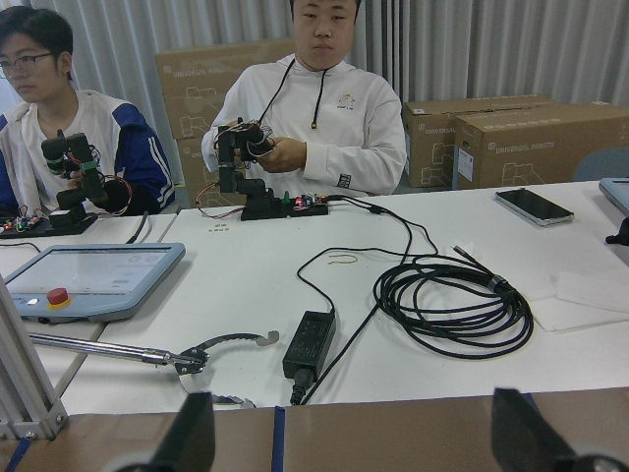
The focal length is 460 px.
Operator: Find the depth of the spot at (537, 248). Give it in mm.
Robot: Its depth is about 816 millimetres.
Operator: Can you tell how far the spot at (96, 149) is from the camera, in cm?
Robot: That's 126.9 centimetres.
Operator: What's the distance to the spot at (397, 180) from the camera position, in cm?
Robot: It's roughly 129.4 centimetres from the lens.
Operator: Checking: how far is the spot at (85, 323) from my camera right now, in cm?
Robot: I'd say 71.5 centimetres.
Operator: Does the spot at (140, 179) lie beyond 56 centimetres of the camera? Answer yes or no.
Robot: yes
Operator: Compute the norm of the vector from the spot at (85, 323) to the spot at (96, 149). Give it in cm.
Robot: 71.4 centimetres
